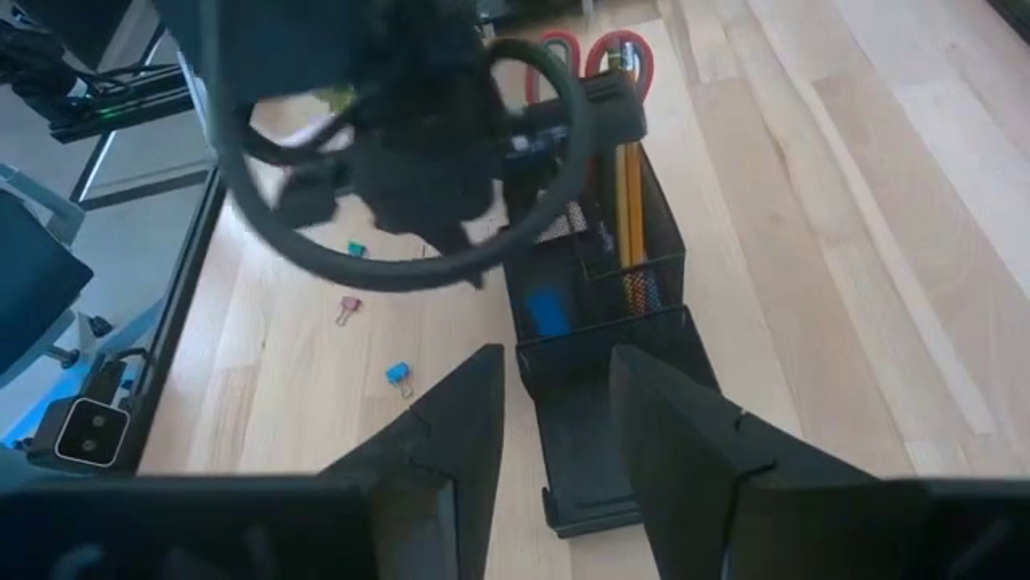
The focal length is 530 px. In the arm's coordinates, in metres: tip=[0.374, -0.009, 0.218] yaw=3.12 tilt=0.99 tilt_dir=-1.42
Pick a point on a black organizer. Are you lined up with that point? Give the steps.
Black organizer: at (620, 306)
Where the gripper would land if it went straight down: (637, 550)
Error right in the image ~ 0.010 m, ignoring height (the point only appears left of the landing spot because of the viewpoint)
Error up in the image ~ 0.121 m
Image right, in the arm's axes = (cos(yaw), sin(yaw)) = (cos(3.12), sin(3.12)) = (-1.000, 0.022)
Image up, in the arm's axes = (-sin(yaw), cos(yaw)) = (-0.022, -1.000)
Move = error right * image right + error up * image up = 0.010 * (-1.000, 0.022) + 0.121 * (-0.022, -1.000) = (-0.013, -0.121) m
New position = tip + move = (0.374, -0.009) + (-0.013, -0.121) = (0.361, -0.130) m
Length of the move = sqrt((-0.013)**2 + (-0.121)**2) = 0.122 m
Lined up (within 0.02 m)? 0.122 >= 0.02, so no
